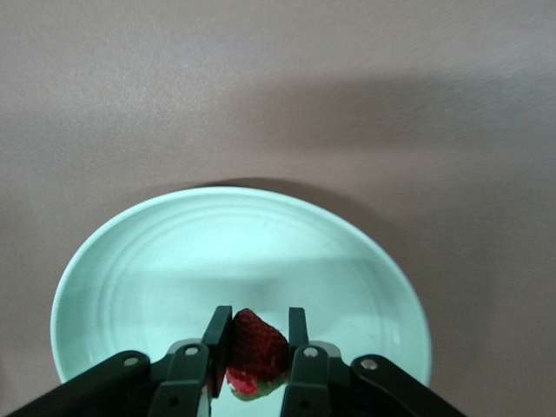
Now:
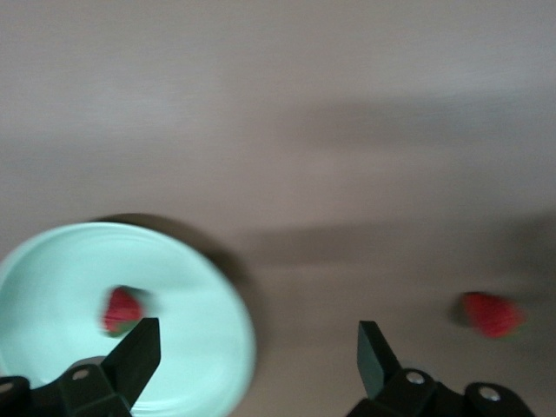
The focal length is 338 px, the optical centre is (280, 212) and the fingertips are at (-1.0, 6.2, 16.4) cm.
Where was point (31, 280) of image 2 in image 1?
[105, 271]
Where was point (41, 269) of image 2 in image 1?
[116, 258]
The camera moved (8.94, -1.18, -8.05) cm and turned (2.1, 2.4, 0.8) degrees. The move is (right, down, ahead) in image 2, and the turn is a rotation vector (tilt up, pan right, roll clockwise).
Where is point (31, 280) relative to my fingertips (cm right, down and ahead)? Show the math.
In image 1: (105, 271)
Lens distortion: small
Without the rotation = (105, 271) rotated by (-2.1, -2.4, -0.8) degrees = (86, 288)
Disparity in x = 86 − 31 = 55 px
Pixels from centre = 86 − 280 = -194 px
Depth = (focal length × move right − pixels from centre × move ahead) / disparity = (338 × 8.94 − (-194) × (-8.05)) / 55 = (3021.72 − 1561.7) / 55 = 1460.02 / 55 = 26.5 cm
Right of the camera ≈ -19.8 cm
Down from the camera ≈ 5.4 cm
Offset = (right, down, depth) − fingertips = (-19.8, 5.4, 26.5) − (-1.0, 6.2, 16.4) = (-18.8, -0.8, 10.1) cm
Between the fingers? no
